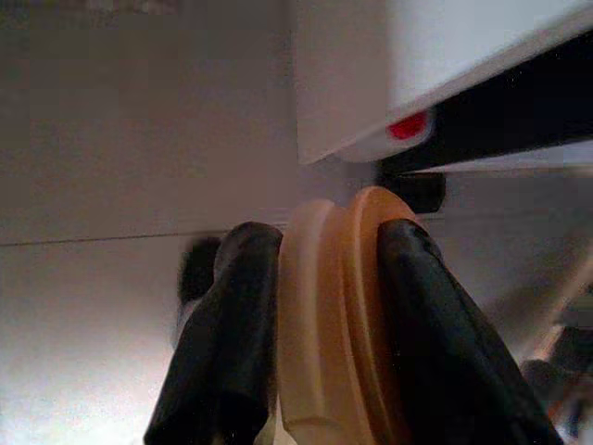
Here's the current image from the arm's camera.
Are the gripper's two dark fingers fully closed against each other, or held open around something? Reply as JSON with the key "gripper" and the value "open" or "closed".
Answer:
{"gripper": "open"}
Is the spot located at (x=334, y=305) nearer to the camera than the point at (x=392, y=61), or the other way round?
Answer:
The spot located at (x=334, y=305)
Tell me how far it is between the spot located at (x=334, y=305) and the point at (x=392, y=61). Give it in millimetres. A rough figure will do.
Answer:
Around 271 millimeters
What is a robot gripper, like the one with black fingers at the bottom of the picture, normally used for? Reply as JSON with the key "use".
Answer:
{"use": "grasping and holding objects"}
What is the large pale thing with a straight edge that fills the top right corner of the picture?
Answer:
A white panel or box-like surface
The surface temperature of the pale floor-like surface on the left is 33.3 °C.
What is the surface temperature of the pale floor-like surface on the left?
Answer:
Its surface temperature is 33.3 °C.
